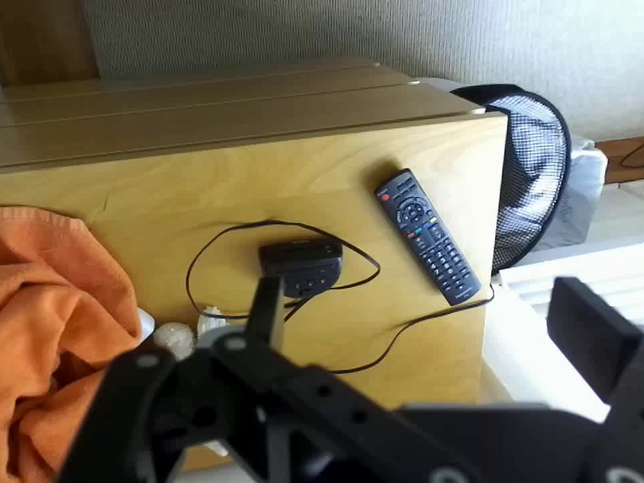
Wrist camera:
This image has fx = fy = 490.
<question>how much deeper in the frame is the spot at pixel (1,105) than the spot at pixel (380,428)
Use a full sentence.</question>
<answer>From the camera, the spot at pixel (1,105) is more distant than the spot at pixel (380,428) by 81.9 centimetres.</answer>
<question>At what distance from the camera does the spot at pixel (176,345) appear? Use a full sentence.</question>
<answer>Judging by eye, the spot at pixel (176,345) is 58.8 centimetres from the camera.</answer>
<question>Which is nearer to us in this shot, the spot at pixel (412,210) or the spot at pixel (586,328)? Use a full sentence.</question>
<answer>Of the spot at pixel (586,328) and the spot at pixel (412,210), the one nearer the lens is the spot at pixel (586,328).</answer>
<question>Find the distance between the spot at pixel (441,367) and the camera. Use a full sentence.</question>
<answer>The spot at pixel (441,367) appears at a camera distance of 73.8 centimetres.</answer>
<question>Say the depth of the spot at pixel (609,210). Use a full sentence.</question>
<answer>Seen from the camera, the spot at pixel (609,210) lies at a depth of 136.6 centimetres.</answer>
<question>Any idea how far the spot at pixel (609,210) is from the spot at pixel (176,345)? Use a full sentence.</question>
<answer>Between the spot at pixel (609,210) and the spot at pixel (176,345), the distance is 126.0 centimetres.</answer>
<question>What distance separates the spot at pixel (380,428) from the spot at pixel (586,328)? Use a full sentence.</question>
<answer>The real-world distance between the spot at pixel (380,428) and the spot at pixel (586,328) is approximately 8.5 centimetres.</answer>
